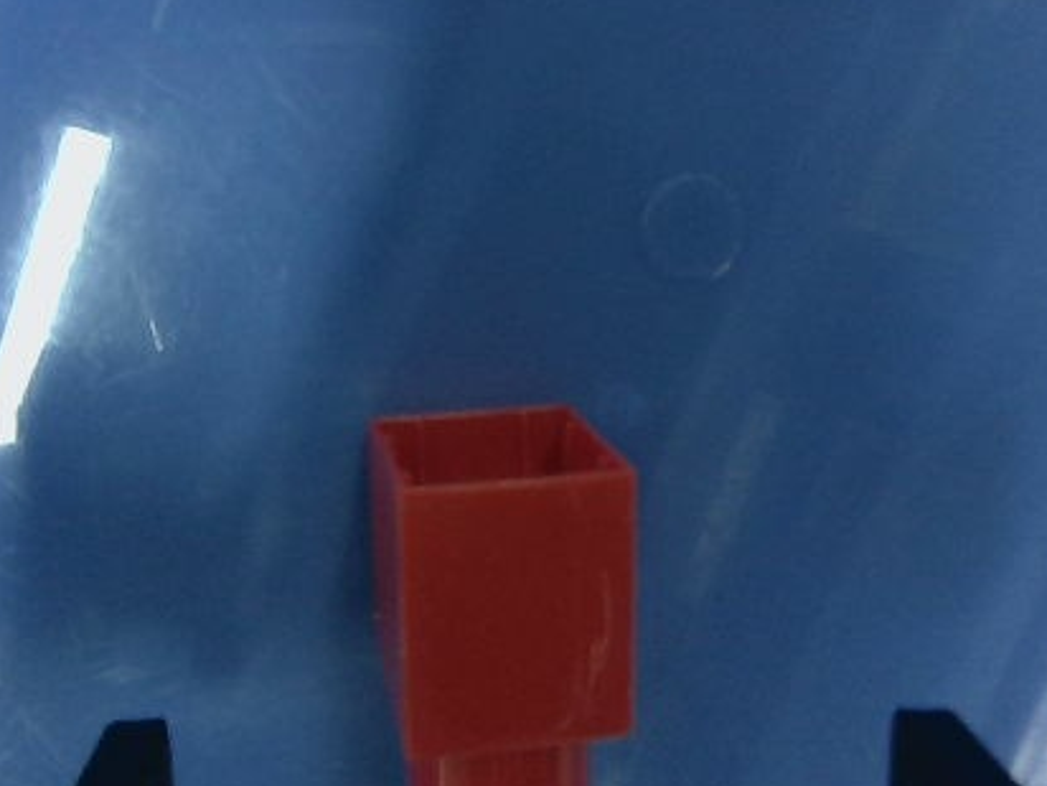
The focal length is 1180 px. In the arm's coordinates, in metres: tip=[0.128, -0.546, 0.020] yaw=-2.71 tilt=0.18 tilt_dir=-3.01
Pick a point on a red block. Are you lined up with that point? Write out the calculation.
Red block: at (509, 606)
Going straight down, the gripper lands at: (522, 740)
Offset right in the image ~ -0.002 m
Offset up in the image ~ 0.021 m
Image right, in the arm's axes = (cos(yaw), sin(yaw)) = (cos(-2.71), sin(-2.71)) = (-0.908, -0.418)
Image up, in the arm's axes = (-sin(yaw), cos(yaw)) = (0.418, -0.908)
Move = offset right * image right + offset up * image up = -0.002 * (-0.908, -0.418) + 0.021 * (0.418, -0.908) = (0.011, -0.018) m
Goal = tip + move = (0.128, -0.546) + (0.011, -0.018) = (0.139, -0.564) m
Distance to move = sqrt(0.011**2 + (-0.018)**2) = 0.021 m
Lined up (within 0.02 m)? 0.021 >= 0.02, so no
